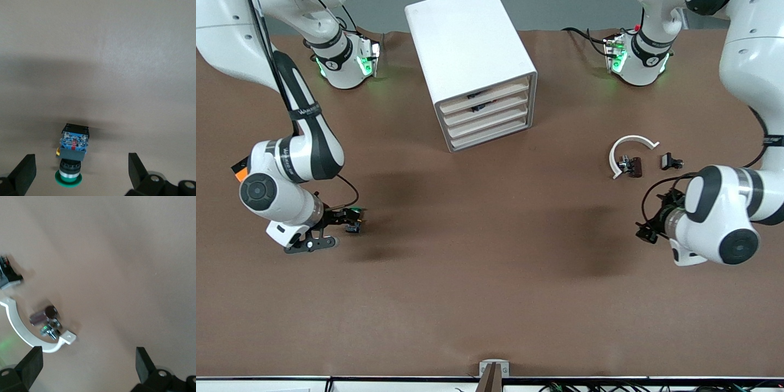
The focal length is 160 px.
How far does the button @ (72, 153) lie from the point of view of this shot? Approximately 7.7 inches.
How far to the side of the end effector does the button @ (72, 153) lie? Left 0.5 inches.
